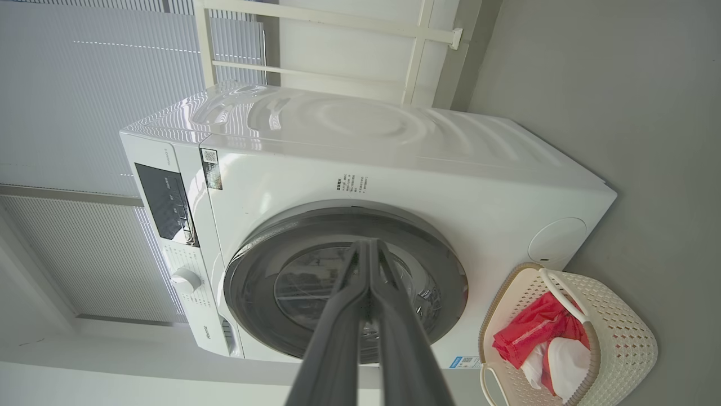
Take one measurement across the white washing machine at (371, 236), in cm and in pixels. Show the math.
True size ≈ 74.6 cm
Opposite edges: (148, 208), (567, 262)
Size in pixels = √((567 − 148)² + (262 − 208)²) = 422 px
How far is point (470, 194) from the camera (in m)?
0.437
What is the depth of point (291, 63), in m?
1.111
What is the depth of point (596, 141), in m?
0.559
